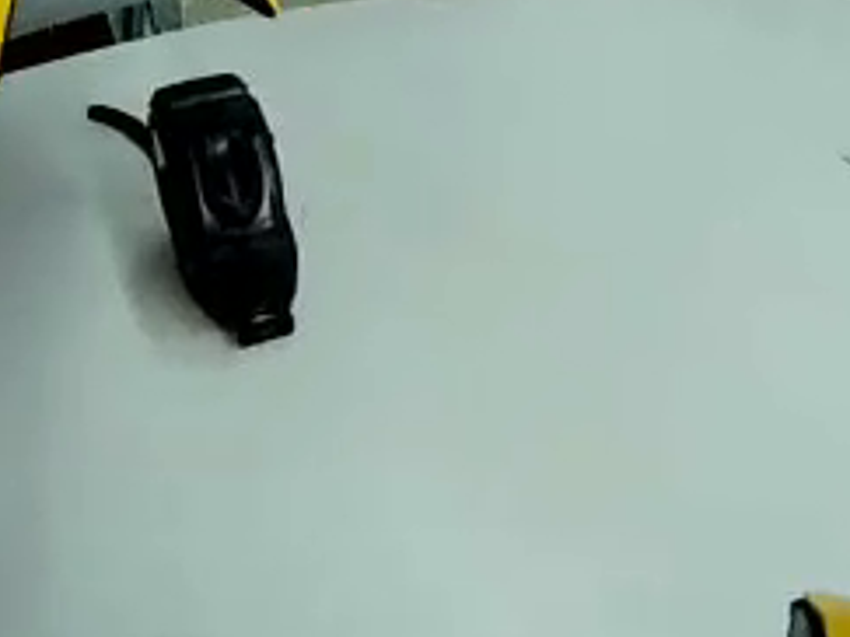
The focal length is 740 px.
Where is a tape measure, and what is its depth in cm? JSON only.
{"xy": [222, 197], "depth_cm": 27.6}
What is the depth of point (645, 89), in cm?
51.6
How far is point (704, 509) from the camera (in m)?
0.22
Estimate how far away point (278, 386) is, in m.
0.27
